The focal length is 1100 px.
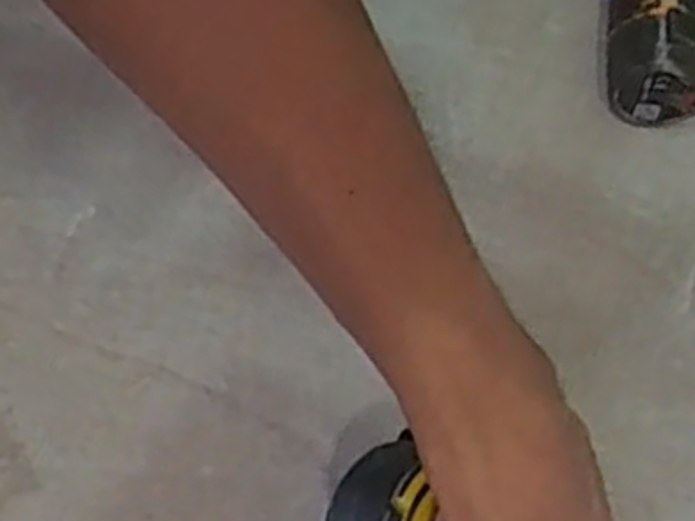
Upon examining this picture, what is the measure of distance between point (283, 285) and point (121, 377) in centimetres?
8.0

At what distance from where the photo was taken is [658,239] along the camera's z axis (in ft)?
1.649

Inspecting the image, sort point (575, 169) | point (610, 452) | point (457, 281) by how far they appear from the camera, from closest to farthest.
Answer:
1. point (457, 281)
2. point (610, 452)
3. point (575, 169)

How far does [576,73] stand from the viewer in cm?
54.5

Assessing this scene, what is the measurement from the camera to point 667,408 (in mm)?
473

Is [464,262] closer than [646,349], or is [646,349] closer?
[464,262]

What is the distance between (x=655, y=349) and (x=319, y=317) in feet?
0.493

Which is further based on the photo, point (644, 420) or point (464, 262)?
point (644, 420)

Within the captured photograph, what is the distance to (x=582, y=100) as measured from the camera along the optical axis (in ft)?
1.767

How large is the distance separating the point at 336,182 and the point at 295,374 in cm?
20.6

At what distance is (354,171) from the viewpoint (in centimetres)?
29.3

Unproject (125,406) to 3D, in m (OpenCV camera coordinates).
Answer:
(-0.094, 0.062, 0.484)

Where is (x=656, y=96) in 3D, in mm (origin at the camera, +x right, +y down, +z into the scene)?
(147, -78, 511)

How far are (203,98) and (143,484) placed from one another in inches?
9.06

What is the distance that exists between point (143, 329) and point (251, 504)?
9.3cm

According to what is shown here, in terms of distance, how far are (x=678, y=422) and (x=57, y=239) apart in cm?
29.2

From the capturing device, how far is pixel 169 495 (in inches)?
18.30

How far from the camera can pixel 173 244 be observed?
20.28 inches

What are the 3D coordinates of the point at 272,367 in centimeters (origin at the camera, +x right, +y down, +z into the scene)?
(-3.2, 4.6, 48.5)

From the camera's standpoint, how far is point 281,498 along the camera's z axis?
46.4 centimetres

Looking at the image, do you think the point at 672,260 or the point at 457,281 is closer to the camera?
the point at 457,281

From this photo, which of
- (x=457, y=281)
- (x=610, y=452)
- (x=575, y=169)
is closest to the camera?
(x=457, y=281)

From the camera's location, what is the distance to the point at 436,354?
305 mm
